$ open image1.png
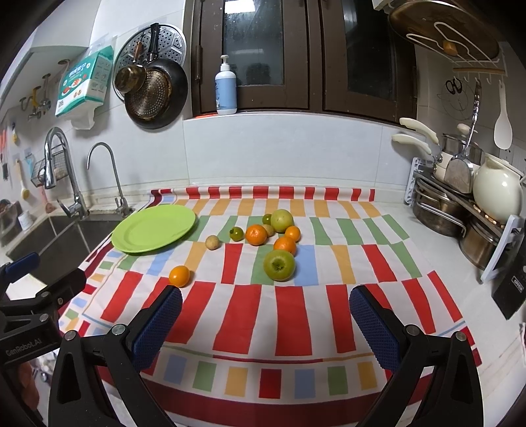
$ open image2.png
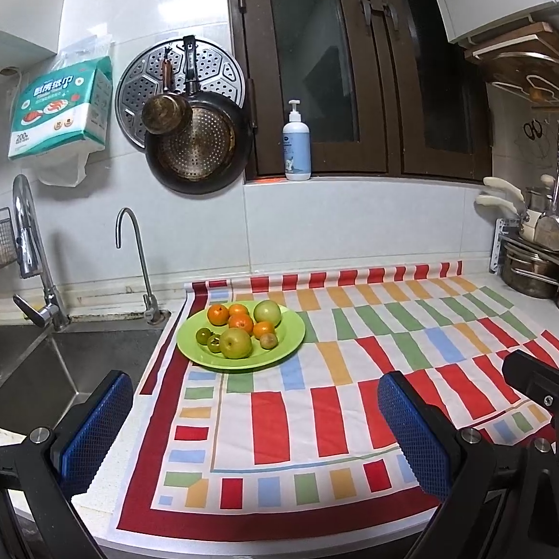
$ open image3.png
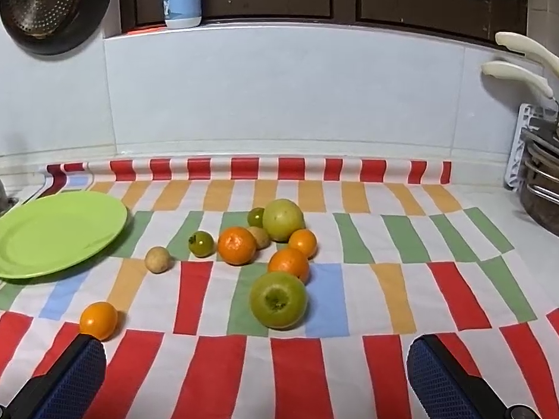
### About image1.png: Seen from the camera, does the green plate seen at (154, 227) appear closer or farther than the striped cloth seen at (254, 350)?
Farther

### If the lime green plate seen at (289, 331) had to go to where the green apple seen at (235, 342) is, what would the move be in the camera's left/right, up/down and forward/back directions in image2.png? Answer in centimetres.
8.7 centimeters left, 0.6 centimeters down and 7.2 centimeters back

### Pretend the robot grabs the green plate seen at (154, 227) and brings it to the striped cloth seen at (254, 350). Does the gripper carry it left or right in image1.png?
Right

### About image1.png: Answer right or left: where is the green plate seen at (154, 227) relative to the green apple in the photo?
Left

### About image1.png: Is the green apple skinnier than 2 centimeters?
No

